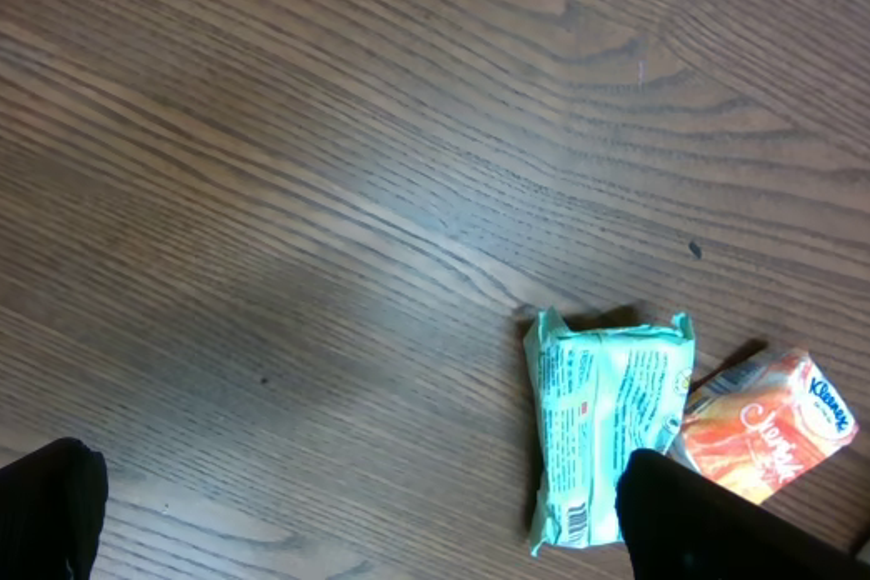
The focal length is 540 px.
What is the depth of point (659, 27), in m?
0.252
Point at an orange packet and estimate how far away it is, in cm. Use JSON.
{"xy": [767, 422], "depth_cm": 24.9}
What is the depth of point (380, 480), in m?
0.266
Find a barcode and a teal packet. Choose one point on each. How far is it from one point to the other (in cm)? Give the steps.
Barcode: at (579, 512), depth ≈ 25.1 cm
Teal packet: at (612, 374), depth ≈ 23.8 cm
Gap across the image ≈ 6.7 cm
Depth gap = 25.1 - 23.8 = 1.3 cm
Distance = sqrt(gap across the image^2 + depth gap^2) = sqrt(6.7^2 + 1.3^2) = 6.8 cm
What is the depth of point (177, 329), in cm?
24.9
